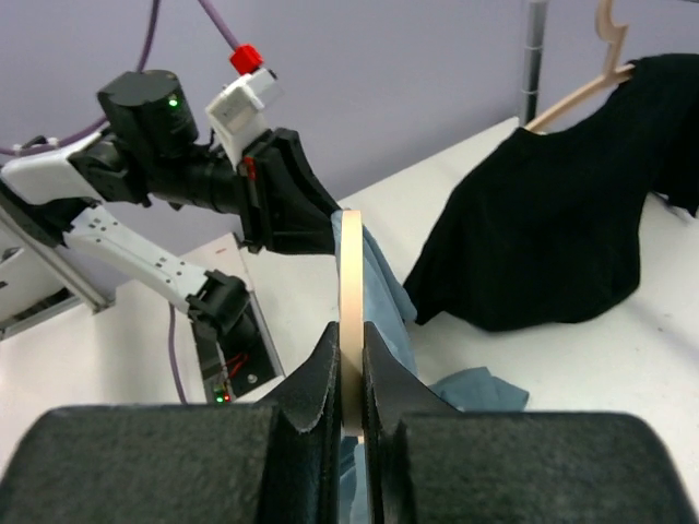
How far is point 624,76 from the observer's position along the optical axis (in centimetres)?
47.5

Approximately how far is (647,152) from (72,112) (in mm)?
862

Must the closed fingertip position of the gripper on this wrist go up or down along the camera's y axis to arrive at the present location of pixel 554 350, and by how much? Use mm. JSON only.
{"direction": "down", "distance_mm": 97}

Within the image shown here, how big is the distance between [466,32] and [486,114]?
0.676 ft

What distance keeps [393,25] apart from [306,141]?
273mm

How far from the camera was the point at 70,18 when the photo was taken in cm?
60.9

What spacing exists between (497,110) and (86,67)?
2.769ft

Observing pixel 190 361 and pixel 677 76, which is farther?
pixel 190 361

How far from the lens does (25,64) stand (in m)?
0.622

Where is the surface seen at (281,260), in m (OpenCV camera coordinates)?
(-0.153, -0.017, 0.854)

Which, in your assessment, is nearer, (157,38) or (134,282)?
(157,38)

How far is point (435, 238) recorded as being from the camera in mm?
494

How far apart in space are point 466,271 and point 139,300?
0.659m

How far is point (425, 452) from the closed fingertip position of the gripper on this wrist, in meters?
0.116

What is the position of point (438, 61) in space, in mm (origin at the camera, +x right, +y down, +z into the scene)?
(166, -429, 884)

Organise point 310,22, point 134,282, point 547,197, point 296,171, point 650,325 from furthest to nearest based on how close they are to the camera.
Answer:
point 134,282, point 310,22, point 650,325, point 547,197, point 296,171

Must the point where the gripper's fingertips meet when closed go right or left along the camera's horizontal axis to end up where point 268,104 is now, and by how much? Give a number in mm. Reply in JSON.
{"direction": "left", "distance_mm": 66}

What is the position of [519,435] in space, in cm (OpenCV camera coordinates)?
(1.2, 1.3, 3.3)

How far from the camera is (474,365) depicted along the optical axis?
60.8 centimetres

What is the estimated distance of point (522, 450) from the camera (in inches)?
1.27

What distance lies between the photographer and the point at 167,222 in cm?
86.2

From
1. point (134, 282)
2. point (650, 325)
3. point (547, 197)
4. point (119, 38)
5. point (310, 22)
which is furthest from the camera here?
point (134, 282)

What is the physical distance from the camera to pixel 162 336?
77.5 centimetres

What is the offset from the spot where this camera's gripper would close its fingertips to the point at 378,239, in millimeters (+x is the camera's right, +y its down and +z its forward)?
(40, -74, 678)

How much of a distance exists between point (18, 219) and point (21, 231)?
194mm

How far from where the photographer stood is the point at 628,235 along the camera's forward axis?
653 millimetres
